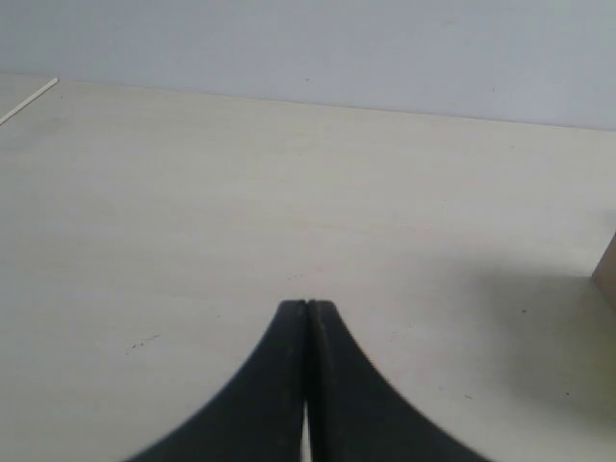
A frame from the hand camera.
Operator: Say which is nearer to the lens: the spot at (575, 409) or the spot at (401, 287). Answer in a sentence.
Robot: The spot at (575, 409) is closer to the camera.
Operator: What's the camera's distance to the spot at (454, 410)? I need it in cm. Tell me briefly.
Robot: Roughly 29.2 cm.
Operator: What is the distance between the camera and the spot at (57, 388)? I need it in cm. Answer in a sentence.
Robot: I'd say 28.5 cm.
